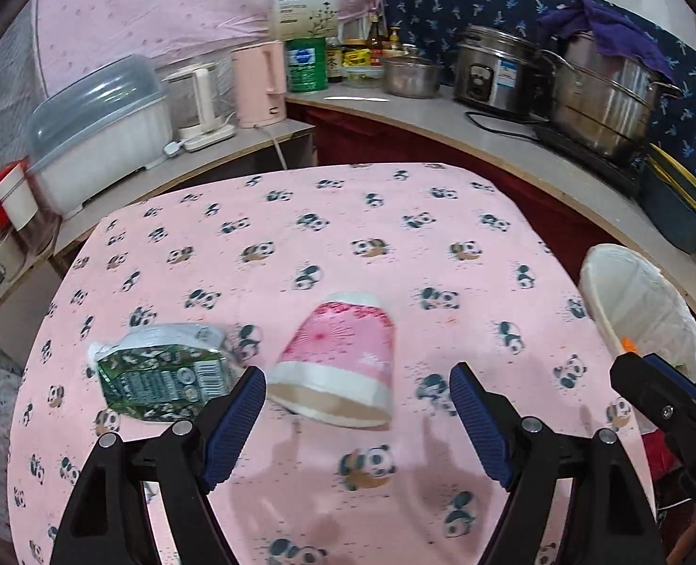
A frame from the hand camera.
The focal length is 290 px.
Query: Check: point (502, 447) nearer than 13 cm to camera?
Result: yes
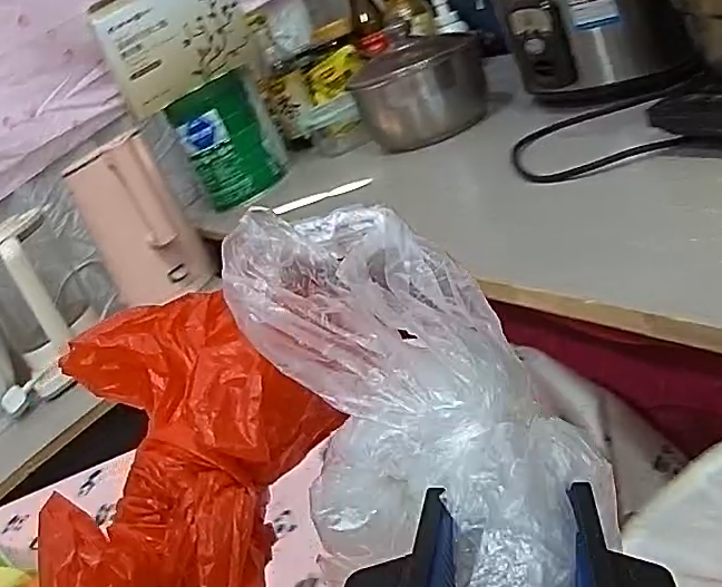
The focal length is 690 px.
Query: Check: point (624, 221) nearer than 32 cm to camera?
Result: no
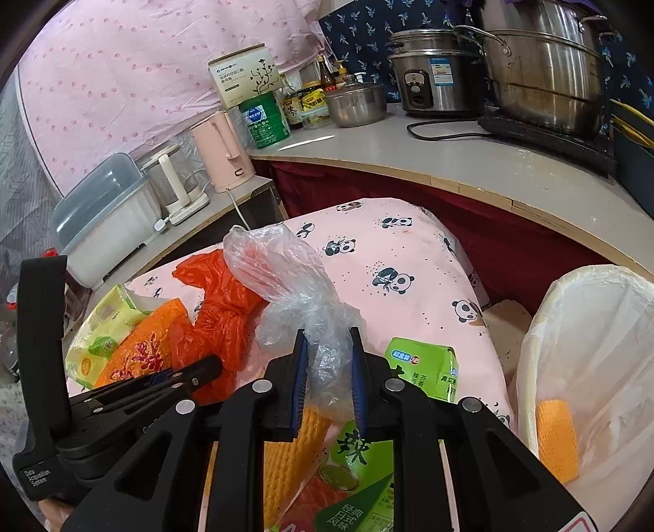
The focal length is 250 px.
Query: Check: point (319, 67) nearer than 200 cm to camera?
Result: yes
